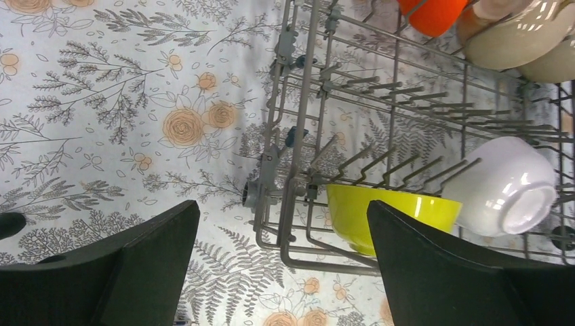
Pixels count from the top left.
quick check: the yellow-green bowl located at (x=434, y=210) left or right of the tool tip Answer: right
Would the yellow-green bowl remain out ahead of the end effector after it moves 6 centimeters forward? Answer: no
